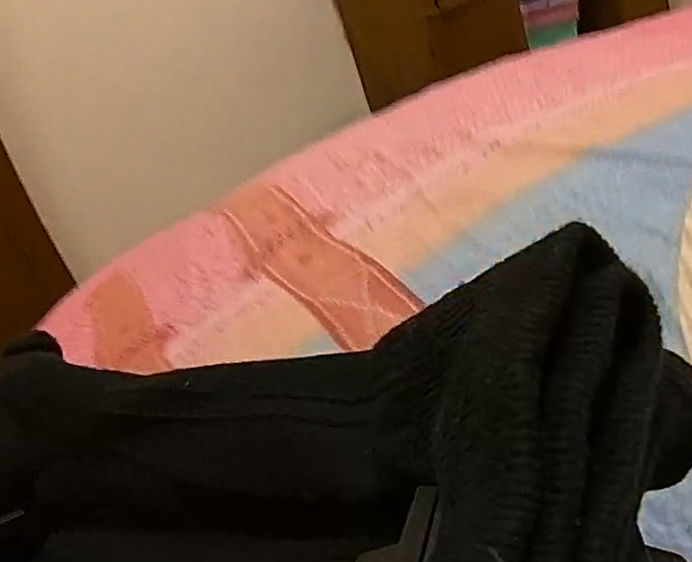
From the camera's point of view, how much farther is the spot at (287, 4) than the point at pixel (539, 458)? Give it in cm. 186 cm.
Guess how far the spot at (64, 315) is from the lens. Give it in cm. 44 cm.
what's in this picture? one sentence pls A bunched-up black knit garment or cloth in front of a fuzzy pink, peach and blue striped fabric, with a pale wall and brown furniture behind.
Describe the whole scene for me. Dark, ribbed knit fabric fills the lower part of the view, bunched up into a peak on the right. Behind it is a soft-looking surface with curved bands of pink, peach and blue. A plain pale wall and some brown, wood-colored furniture are in the background, and the view is tilted.
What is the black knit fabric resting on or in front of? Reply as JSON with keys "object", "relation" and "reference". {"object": "black knit fabric", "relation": "in front of", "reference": "multicolored striped fuzzy fabric"}
